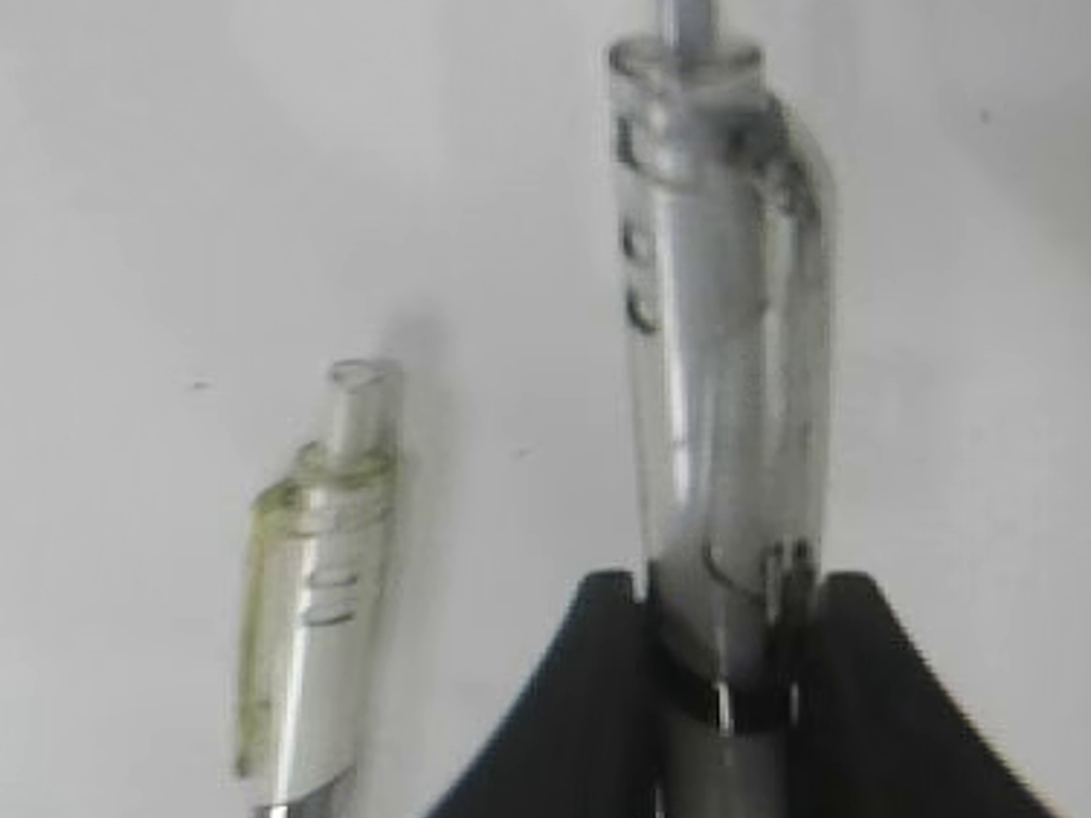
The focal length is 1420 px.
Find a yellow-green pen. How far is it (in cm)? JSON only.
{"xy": [314, 604], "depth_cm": 16.4}
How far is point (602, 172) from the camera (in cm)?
15.3
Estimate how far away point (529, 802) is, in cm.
8.3
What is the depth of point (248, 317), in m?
0.16
